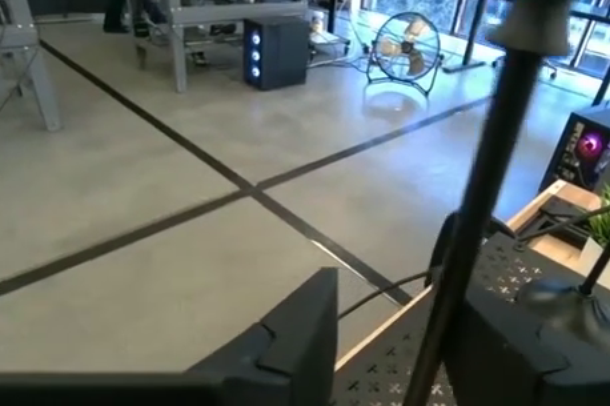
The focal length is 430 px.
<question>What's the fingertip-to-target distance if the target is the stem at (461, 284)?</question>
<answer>Approx. 2.7 cm</answer>
